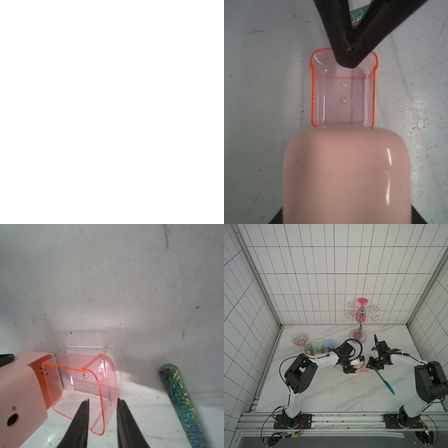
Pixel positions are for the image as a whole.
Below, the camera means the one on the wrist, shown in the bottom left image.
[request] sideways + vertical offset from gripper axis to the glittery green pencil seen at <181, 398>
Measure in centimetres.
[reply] right: 5.7 cm, up: 0.8 cm
